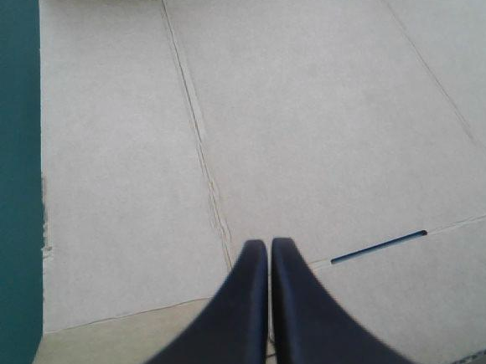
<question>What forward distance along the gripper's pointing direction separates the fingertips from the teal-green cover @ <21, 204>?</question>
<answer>About 16.1 centimetres.</answer>
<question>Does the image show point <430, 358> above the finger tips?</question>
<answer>No.</answer>
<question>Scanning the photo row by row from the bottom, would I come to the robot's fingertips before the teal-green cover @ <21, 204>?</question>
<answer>Yes.</answer>
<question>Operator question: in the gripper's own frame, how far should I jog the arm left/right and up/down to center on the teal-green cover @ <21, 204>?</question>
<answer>Left by 16.8 centimetres, down by 5.9 centimetres.</answer>
